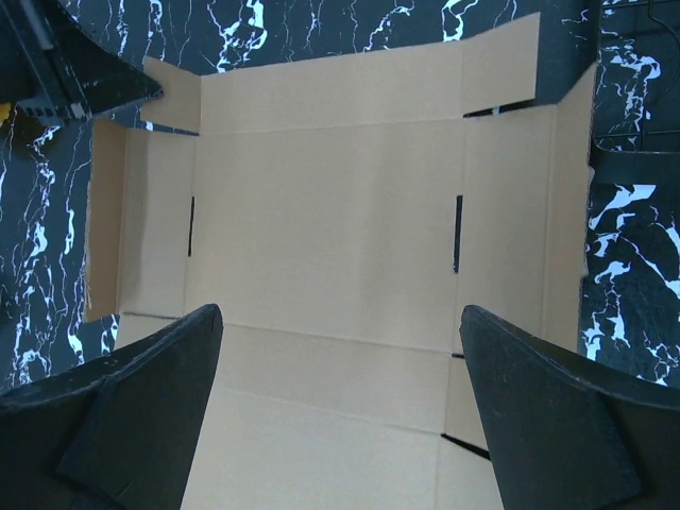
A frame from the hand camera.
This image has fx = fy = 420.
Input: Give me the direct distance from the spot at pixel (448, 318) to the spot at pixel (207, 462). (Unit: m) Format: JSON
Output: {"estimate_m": 0.260}
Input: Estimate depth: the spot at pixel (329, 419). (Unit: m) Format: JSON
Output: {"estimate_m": 0.342}
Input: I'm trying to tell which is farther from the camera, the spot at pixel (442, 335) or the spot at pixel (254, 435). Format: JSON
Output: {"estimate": "spot at pixel (254, 435)"}
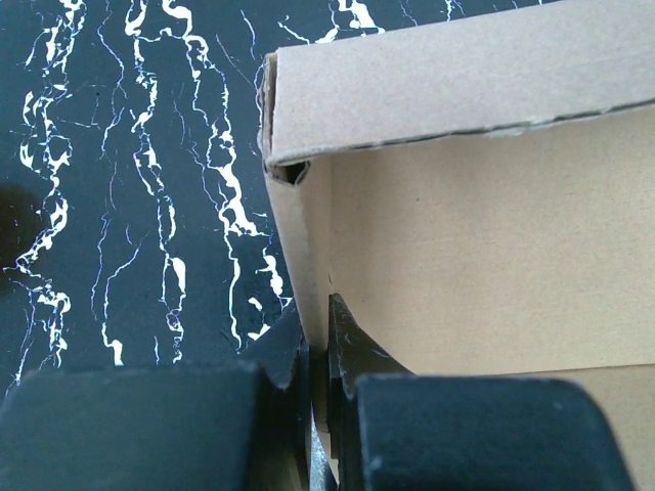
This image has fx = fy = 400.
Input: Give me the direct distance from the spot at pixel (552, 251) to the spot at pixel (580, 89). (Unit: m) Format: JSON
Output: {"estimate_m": 0.115}
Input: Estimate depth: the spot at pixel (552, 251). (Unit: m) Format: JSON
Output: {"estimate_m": 0.177}
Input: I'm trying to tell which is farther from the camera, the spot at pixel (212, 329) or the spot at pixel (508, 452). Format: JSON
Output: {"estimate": "spot at pixel (212, 329)"}
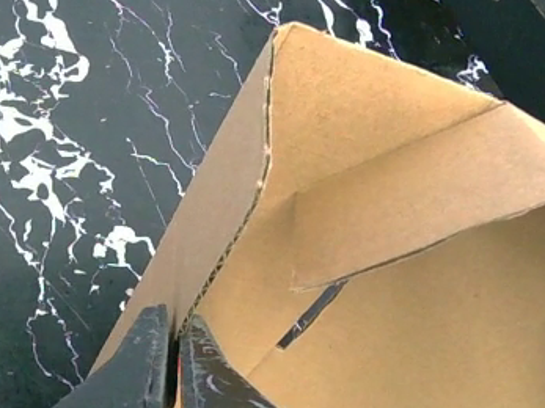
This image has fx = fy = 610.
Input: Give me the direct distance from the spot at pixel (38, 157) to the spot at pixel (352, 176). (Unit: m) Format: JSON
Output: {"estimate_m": 0.189}
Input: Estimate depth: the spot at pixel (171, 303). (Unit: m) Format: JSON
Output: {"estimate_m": 0.136}
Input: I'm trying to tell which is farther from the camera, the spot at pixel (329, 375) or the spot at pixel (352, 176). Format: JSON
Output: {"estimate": "spot at pixel (329, 375)"}
